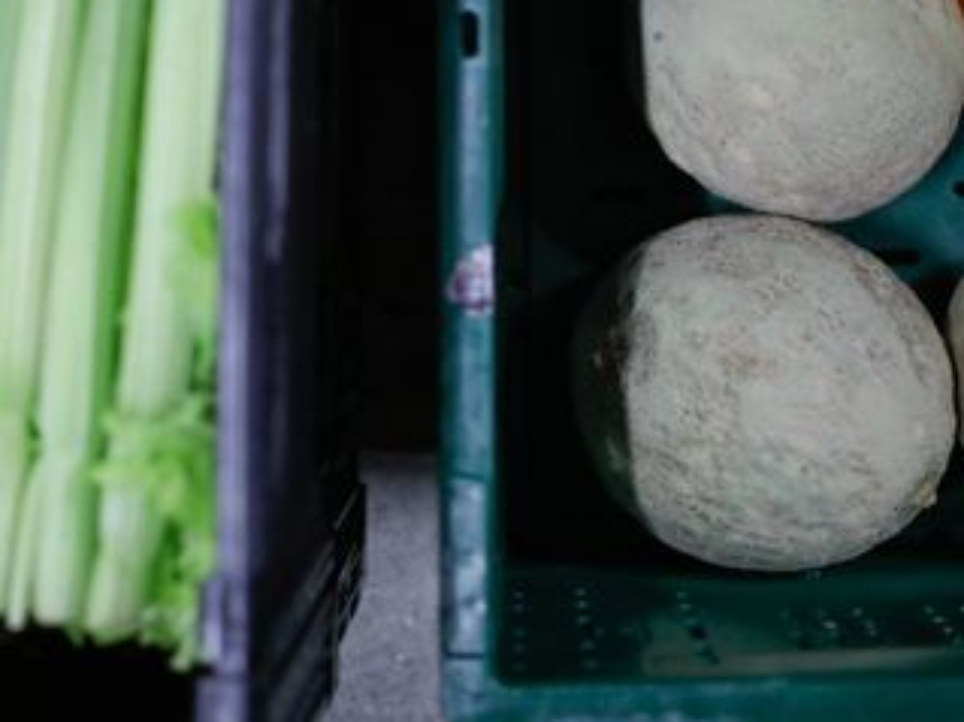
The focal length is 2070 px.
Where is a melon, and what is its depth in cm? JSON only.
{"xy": [763, 394], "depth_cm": 69.4}
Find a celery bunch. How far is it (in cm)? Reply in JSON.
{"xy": [101, 49], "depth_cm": 60.5}
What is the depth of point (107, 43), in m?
0.60
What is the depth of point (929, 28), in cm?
73.6
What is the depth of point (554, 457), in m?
0.82
